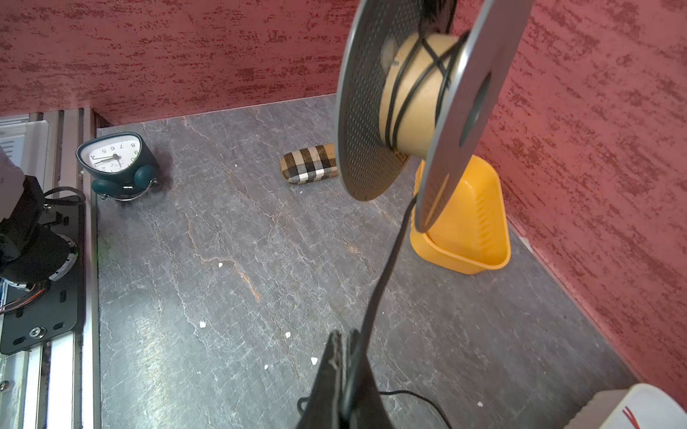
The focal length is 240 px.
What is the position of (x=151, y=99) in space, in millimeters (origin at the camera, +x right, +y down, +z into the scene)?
(-404, -220, 519)

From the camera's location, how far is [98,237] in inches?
14.19

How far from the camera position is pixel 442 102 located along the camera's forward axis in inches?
6.46

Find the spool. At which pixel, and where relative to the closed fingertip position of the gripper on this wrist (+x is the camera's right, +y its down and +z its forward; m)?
[362,111], offset (0.018, -0.116, 0.081)

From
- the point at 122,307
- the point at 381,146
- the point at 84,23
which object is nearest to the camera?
the point at 381,146

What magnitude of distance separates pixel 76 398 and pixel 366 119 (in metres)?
0.42

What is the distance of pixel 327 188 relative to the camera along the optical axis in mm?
483

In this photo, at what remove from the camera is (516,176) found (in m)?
0.51

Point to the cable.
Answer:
[386, 271]

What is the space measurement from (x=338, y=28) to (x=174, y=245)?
56.8 cm

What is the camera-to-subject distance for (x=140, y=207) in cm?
39.6

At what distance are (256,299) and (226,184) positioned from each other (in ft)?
0.68

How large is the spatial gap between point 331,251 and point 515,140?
430 millimetres

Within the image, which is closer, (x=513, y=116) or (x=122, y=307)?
(x=122, y=307)

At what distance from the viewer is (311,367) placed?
0.33m

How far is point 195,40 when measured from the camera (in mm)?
474

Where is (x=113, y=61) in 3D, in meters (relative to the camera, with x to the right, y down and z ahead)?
(-0.414, -0.253, 0.442)

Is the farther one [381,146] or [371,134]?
[381,146]

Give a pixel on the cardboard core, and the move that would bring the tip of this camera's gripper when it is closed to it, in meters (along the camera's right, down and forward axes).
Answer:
(416, 97), offset (0.057, -0.126, 0.081)

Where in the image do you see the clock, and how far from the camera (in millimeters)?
(111, 154), 374 millimeters

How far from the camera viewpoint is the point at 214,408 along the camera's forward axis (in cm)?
28.7
